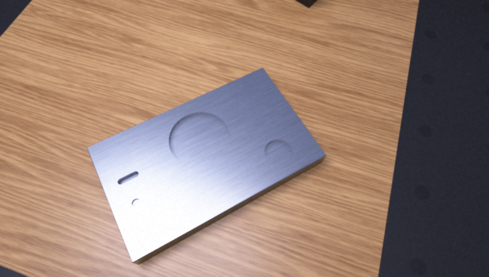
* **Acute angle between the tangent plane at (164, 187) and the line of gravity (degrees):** 90
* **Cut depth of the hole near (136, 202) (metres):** 0.003
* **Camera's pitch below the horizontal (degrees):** 64
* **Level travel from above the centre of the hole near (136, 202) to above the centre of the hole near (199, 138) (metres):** 0.070
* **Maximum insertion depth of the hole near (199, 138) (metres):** 0.004
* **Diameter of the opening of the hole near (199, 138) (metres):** 0.051
